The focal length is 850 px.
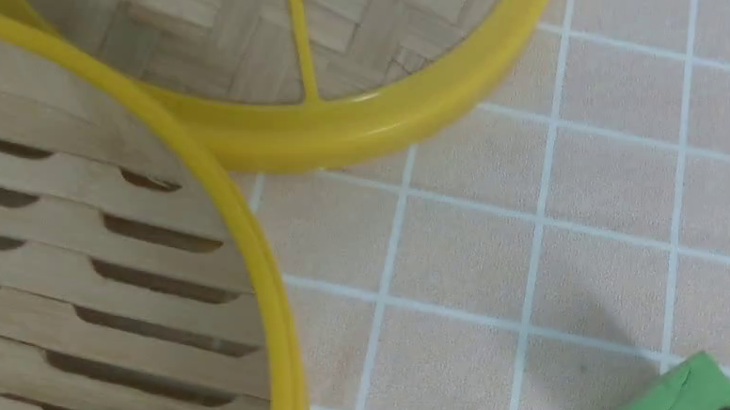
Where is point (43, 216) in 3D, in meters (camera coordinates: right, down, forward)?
(-0.094, 0.004, 0.257)

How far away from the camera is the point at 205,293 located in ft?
0.841

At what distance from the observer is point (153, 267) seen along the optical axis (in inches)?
9.96

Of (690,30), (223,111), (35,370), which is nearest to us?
(35,370)

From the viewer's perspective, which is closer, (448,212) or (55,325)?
(55,325)

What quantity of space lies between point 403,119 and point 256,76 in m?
0.050

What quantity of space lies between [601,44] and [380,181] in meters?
0.104

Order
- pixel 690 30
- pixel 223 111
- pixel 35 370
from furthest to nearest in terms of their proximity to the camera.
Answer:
pixel 690 30
pixel 223 111
pixel 35 370

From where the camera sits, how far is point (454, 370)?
0.272 m

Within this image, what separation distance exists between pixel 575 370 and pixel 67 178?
169mm

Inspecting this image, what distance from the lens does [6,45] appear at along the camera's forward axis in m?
0.248

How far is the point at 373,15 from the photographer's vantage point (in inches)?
11.67

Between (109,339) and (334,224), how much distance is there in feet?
0.276

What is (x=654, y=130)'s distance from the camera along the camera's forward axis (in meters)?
0.313

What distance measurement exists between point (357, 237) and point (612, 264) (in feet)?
0.290

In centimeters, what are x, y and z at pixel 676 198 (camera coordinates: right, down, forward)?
(11.2, -0.2, 30.2)

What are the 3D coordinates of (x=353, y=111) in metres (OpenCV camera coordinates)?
(-0.004, -0.031, 0.282)

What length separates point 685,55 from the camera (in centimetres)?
32.8

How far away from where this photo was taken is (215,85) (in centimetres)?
28.4

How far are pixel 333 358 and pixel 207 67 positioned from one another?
10.4cm

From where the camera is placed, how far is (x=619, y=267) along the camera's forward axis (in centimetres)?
29.0

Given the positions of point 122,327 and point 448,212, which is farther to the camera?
point 448,212

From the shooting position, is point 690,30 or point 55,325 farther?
point 690,30
